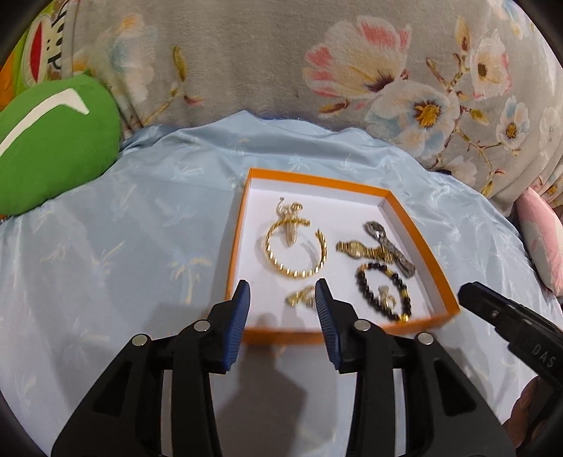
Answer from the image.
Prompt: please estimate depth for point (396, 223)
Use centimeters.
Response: approx. 26.9 cm

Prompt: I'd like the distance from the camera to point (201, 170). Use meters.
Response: approx. 0.286 m

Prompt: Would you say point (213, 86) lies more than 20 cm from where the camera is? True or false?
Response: true

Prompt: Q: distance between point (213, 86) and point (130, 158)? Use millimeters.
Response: approx. 189 mm

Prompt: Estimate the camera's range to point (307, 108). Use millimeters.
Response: approx. 352 mm

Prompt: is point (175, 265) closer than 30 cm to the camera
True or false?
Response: true

